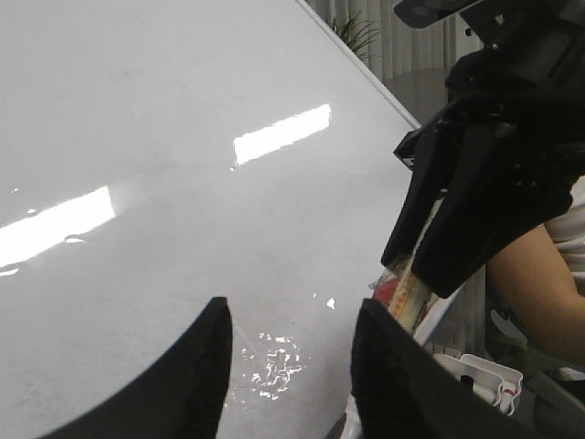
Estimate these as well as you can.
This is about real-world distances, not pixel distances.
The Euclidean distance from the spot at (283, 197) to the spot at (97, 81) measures 17.9 centimeters.
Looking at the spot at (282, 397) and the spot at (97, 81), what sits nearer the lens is the spot at (282, 397).
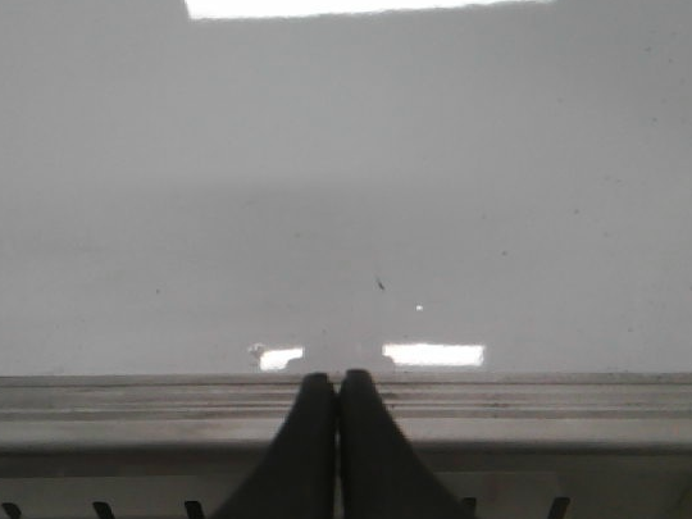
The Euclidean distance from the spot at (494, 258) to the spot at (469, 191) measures 2.1 centimeters.
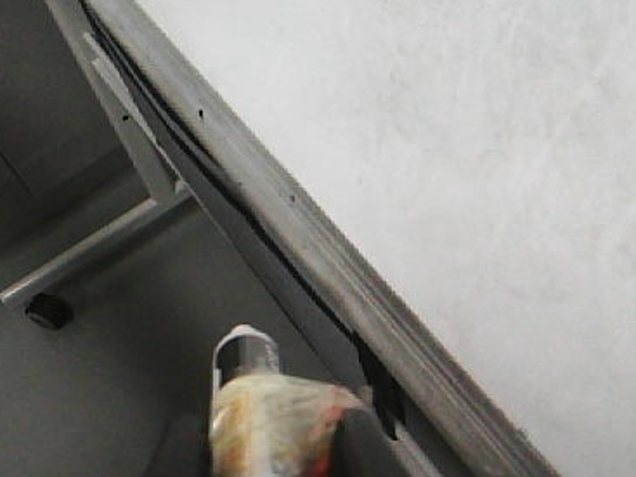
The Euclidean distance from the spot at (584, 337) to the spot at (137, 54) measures 23.6 centimeters.
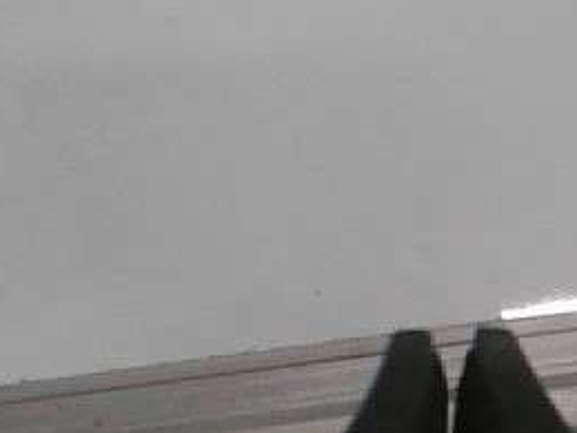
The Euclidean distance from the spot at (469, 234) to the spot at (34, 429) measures 7.4 centimeters.
